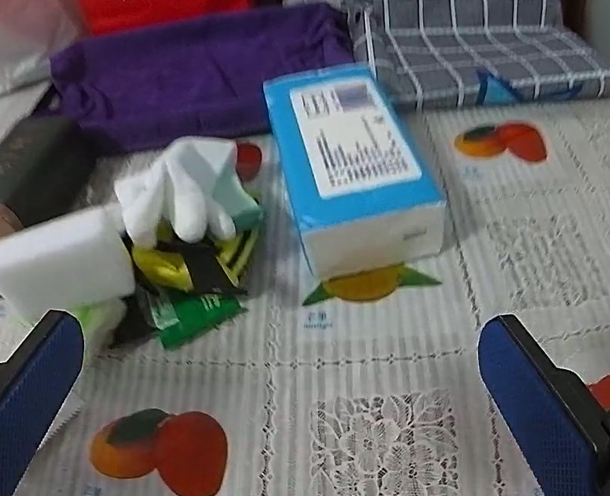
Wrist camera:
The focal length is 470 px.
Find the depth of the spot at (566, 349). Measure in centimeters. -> That's 24.9 cm.
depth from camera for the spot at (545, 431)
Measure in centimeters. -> It's 7.9 cm away.
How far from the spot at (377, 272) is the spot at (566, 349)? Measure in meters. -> ~0.133 m
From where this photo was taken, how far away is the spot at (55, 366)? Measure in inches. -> About 3.7 in from the camera.
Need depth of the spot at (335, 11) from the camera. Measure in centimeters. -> I'd say 48.5 cm.
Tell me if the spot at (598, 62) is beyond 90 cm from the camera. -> No.
